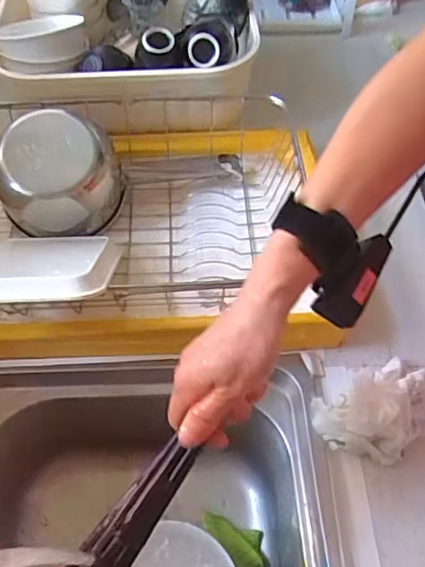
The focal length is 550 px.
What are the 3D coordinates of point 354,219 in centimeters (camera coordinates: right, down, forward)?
(9.6, -4.4, 37.5)

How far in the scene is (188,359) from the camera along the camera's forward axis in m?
0.385

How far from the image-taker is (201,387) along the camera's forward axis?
14.54 inches

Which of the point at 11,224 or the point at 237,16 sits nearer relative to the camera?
the point at 11,224

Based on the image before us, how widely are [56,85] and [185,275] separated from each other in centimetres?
27.2

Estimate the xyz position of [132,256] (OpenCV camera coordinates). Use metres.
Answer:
(-0.090, -0.030, 0.618)

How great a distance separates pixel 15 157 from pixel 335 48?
1.960 feet

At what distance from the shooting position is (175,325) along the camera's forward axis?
53.2 centimetres

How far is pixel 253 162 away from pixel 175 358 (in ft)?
0.977

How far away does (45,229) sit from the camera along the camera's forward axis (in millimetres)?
604

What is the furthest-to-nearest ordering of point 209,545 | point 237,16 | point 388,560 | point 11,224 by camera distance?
point 237,16, point 11,224, point 209,545, point 388,560

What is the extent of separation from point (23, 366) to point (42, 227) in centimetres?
15.2

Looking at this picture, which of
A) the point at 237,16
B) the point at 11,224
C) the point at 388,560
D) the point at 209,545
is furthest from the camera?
the point at 237,16

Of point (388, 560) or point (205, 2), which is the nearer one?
point (388, 560)

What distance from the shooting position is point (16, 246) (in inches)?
23.06

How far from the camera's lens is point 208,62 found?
25.00 inches

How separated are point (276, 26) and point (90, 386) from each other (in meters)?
0.677

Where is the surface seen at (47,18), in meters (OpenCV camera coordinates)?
(-0.218, -0.351, 0.721)

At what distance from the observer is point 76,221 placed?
1.983 feet

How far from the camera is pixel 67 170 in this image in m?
0.566

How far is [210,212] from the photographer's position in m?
0.654

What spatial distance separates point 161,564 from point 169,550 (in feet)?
0.049

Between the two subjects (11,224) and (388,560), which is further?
(11,224)
